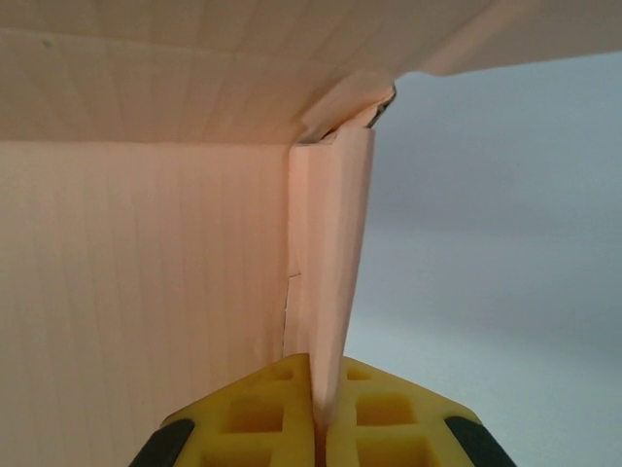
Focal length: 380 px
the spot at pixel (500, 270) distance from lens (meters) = 0.269
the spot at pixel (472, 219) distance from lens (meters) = 0.297
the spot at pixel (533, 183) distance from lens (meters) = 0.289
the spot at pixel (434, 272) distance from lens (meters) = 0.290
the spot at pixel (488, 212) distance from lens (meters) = 0.294
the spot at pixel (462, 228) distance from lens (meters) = 0.298
